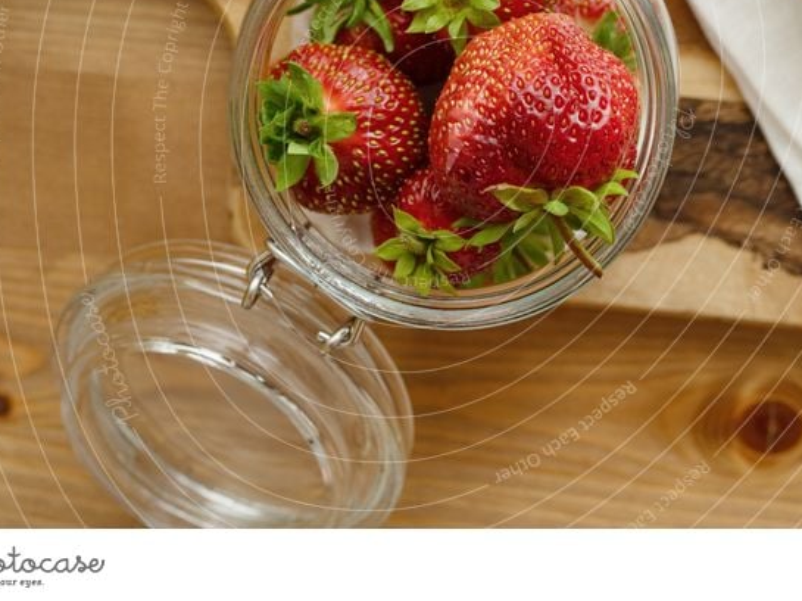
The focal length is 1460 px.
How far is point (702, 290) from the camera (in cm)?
33.9
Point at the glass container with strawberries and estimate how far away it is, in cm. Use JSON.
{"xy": [383, 187], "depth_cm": 30.1}
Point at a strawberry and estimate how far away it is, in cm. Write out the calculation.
Pixel: (534, 131)
Opposite edges: (514, 243), (543, 13)
Span in the image = sqrt((543 - 514)^2 + (243 - 13)^2) = 232 px
Physical span: about 4.5 cm
Depth = focal length * physical span / span in the image = 1460 * 4.5 / 232 = 28.3 cm
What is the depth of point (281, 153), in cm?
29.7
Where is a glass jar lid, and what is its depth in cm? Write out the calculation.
Pixel: (230, 395)
Opposite edges: (59, 324), (403, 472)
Span in the image = sqrt((403 - 59)^2 + (472 - 324)^2) = 374 px
Physical span: about 9.0 cm
Depth = focal length * physical span / span in the image = 1460 * 9.0 / 374 = 35.1 cm
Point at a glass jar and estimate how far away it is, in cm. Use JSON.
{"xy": [299, 305], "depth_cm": 33.7}
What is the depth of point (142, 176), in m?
0.351
